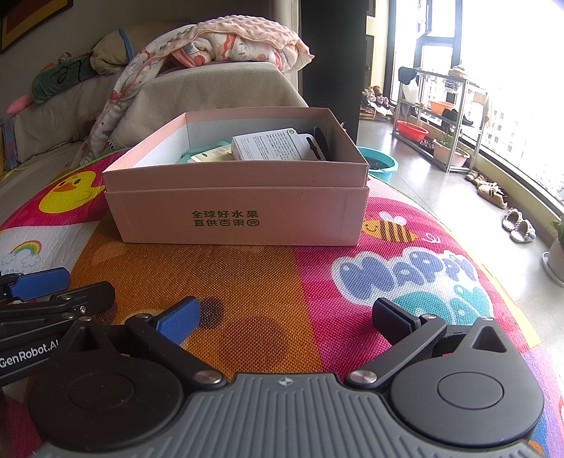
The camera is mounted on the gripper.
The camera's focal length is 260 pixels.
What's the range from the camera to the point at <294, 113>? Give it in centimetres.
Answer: 31 cm.
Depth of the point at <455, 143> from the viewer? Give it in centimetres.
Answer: 157 cm.
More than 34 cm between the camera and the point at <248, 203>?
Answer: No.
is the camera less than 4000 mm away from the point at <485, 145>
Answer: Yes.
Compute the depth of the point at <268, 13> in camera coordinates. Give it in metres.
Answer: 0.55 m.
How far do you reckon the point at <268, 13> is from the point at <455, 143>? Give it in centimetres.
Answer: 167 cm.
